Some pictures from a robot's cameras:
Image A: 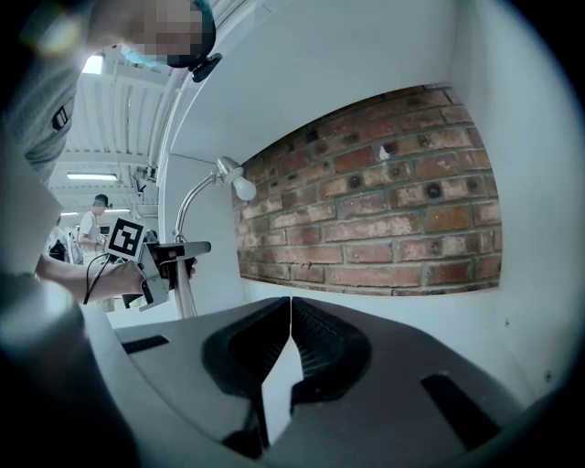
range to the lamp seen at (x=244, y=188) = 31 centimetres.
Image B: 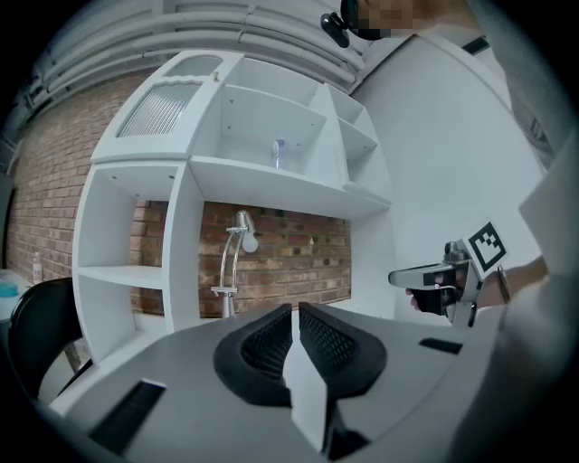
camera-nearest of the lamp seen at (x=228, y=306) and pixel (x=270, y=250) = The lamp seen at (x=228, y=306).
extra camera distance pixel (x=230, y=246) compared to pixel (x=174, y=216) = 31 centimetres.
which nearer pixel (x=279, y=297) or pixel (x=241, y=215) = Pixel (x=241, y=215).
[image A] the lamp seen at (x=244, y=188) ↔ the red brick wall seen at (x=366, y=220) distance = 30 centimetres.
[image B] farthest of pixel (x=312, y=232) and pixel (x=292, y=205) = Pixel (x=312, y=232).
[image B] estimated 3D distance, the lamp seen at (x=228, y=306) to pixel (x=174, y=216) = 20 centimetres.
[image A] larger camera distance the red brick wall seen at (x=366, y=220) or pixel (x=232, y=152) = Pixel (x=232, y=152).
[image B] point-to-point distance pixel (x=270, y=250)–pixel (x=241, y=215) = 26 centimetres.
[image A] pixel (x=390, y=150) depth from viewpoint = 25 centimetres.
